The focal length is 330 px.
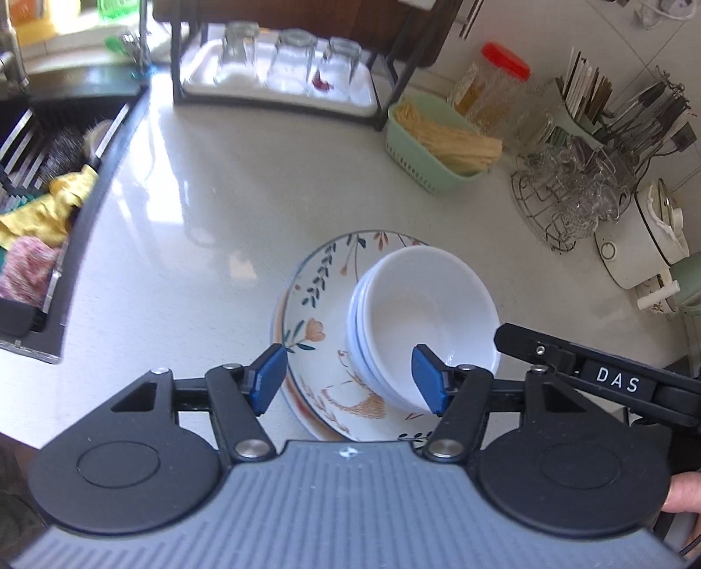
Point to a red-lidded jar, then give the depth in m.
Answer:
(495,88), 0.404 m

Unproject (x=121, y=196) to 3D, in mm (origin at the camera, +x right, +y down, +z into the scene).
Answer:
(-240, -82, 276)

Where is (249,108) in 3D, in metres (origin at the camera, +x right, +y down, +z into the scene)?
(-0.134, -0.219, 0.380)

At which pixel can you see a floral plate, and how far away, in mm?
(316,315), 264 mm

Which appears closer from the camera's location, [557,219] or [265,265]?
[265,265]

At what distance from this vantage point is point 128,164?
0.29 meters

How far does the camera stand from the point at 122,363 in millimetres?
218

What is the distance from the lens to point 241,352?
0.850ft

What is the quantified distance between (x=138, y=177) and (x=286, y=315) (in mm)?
235

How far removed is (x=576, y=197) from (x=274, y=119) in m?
0.45

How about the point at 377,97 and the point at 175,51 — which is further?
the point at 377,97

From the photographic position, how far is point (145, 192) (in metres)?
0.29

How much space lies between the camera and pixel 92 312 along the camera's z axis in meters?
0.22

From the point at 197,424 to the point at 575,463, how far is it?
256 mm

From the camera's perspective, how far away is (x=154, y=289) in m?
0.25

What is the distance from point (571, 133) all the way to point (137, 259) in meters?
0.69

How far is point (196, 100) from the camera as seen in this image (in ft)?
1.16

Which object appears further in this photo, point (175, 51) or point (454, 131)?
point (454, 131)

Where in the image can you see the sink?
[44,175]

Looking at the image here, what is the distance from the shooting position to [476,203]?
1.451 ft
